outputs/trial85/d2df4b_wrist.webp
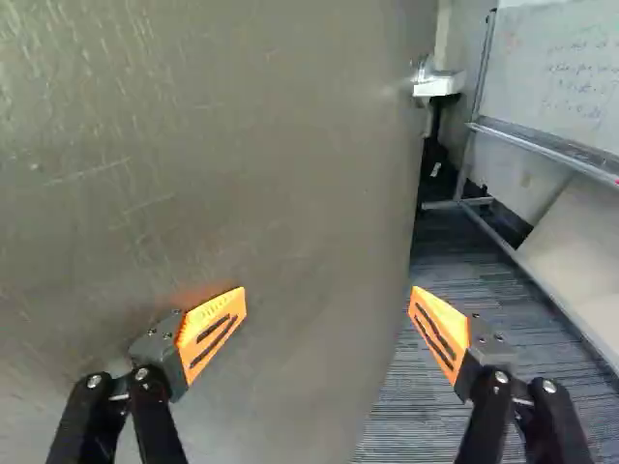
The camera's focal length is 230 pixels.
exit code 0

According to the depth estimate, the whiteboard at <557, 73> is 0.87 m from the camera.
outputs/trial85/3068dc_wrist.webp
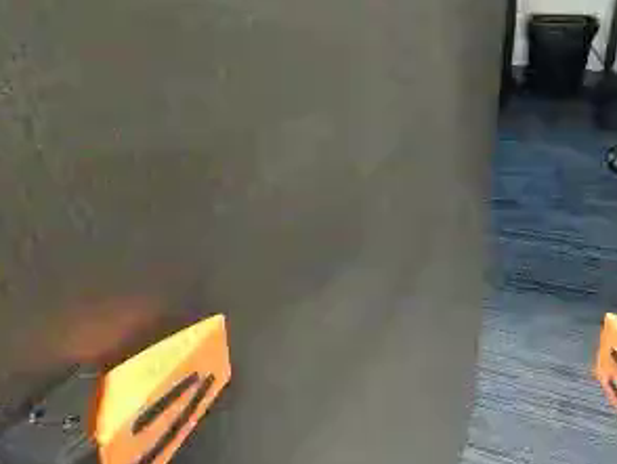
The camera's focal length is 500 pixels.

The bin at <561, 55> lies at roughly 2.45 m from the camera.
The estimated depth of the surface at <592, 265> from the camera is 1.42 m.
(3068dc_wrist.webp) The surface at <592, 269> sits 1.41 m from the camera.
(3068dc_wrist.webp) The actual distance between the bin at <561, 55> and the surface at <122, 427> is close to 2.87 m.
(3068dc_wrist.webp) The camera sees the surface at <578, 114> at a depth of 2.36 m.
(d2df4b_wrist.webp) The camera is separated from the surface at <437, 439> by 0.75 m.
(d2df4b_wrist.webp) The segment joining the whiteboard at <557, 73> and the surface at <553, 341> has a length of 1.10 m.
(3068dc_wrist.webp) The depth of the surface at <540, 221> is 1.65 m.
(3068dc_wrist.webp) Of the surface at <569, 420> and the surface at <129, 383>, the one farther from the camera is the surface at <569, 420>.
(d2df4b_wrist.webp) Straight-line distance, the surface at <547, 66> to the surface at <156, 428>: 1.54 m.
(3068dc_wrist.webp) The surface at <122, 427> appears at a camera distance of 0.14 m.
